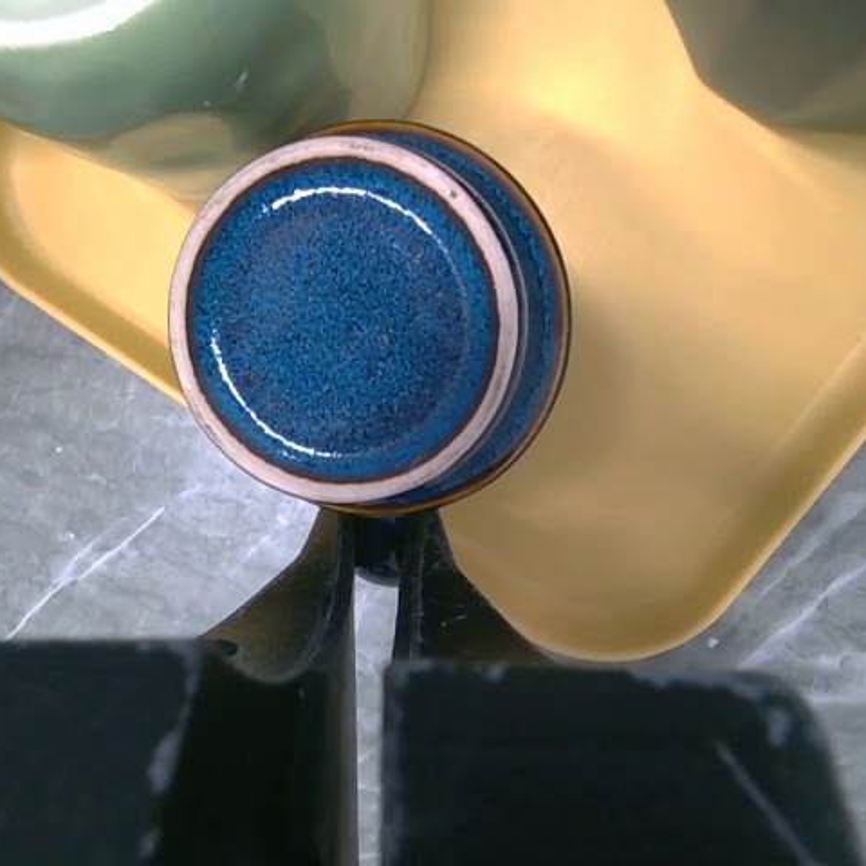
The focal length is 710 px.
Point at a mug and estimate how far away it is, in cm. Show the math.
Position in the image: (370, 314)
Edge pixels: (170, 318), (569, 318)
Apparent size = 569 - 170 = 399 px
Real size ≈ 5.6 cm
Depth = focal length × real size / apparent size = 710 × 5.6 / 399 = 10.0 cm
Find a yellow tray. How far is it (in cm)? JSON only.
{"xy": [771, 280], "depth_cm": 16.2}
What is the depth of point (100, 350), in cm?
19.2
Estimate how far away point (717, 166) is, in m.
0.160
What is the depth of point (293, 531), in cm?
19.3
